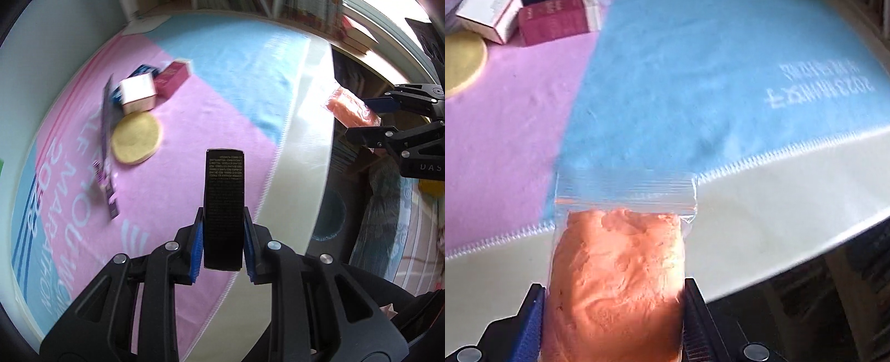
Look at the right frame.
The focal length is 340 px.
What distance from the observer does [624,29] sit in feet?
0.888

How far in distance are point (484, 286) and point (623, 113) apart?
146mm

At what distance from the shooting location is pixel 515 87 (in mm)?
235

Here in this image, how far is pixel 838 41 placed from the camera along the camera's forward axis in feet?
0.969

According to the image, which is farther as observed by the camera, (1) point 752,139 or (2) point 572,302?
(1) point 752,139

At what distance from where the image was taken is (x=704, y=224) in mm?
199

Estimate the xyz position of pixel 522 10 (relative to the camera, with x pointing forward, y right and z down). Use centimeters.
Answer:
(24.1, -11.6, -14.8)

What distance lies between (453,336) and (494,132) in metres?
0.143

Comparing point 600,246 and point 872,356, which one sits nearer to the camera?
point 600,246

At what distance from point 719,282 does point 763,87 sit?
0.503ft

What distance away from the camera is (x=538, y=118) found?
0.731 ft

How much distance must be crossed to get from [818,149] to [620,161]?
14.4 cm

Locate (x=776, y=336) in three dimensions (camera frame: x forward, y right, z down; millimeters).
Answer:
(851, 328, 430)

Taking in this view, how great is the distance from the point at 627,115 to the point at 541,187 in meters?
0.077

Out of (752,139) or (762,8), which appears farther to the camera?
(762,8)

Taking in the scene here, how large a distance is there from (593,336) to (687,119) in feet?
0.552

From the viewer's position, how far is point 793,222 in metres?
0.205

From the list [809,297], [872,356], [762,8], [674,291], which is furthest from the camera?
[809,297]

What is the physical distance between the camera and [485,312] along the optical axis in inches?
6.43

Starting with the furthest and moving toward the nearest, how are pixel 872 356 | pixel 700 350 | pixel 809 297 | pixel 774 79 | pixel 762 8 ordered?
pixel 809 297 > pixel 872 356 > pixel 762 8 > pixel 774 79 > pixel 700 350

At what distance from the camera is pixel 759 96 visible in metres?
0.247

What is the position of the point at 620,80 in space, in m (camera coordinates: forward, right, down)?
(0.243, -0.033, -0.075)

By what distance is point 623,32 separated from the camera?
269 millimetres
